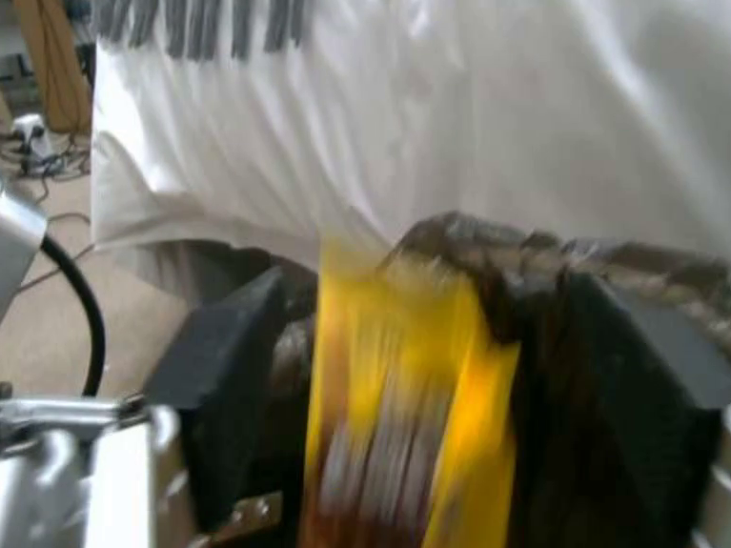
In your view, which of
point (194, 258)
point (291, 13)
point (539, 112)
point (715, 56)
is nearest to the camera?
point (715, 56)

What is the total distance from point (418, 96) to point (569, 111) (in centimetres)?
10.1

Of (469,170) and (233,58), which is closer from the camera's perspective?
(469,170)

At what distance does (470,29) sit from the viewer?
0.26 metres

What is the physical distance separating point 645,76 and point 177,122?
51.1 cm

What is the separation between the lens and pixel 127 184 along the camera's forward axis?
0.66 metres

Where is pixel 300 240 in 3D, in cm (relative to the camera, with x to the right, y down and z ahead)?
(-7.2, -2.8, 52.5)

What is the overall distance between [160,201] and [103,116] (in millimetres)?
105

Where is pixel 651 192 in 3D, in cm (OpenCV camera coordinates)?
(13.5, -2.9, 21.1)

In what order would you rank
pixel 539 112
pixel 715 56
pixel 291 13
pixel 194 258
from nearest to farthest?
1. pixel 715 56
2. pixel 539 112
3. pixel 291 13
4. pixel 194 258

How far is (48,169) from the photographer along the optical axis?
5.611 feet

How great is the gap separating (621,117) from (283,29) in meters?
0.29

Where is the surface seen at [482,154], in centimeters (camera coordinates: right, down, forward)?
(7.0, -5.3, 27.3)

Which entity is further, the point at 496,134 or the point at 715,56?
the point at 496,134

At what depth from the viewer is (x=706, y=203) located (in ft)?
0.65

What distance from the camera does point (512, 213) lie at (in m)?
0.27

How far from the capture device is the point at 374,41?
0.32 meters

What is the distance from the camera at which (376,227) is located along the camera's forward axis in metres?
0.39

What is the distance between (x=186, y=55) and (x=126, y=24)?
0.14 metres

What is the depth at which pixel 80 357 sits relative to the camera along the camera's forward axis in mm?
871

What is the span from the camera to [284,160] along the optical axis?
0.44 m

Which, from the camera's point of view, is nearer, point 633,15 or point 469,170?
point 633,15

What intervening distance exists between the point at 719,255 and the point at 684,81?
0.06 metres
